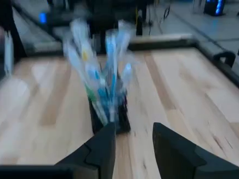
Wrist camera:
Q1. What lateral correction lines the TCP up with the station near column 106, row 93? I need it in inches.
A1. Left 1.2 in

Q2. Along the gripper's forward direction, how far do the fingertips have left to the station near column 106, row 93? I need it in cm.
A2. About 21.5 cm

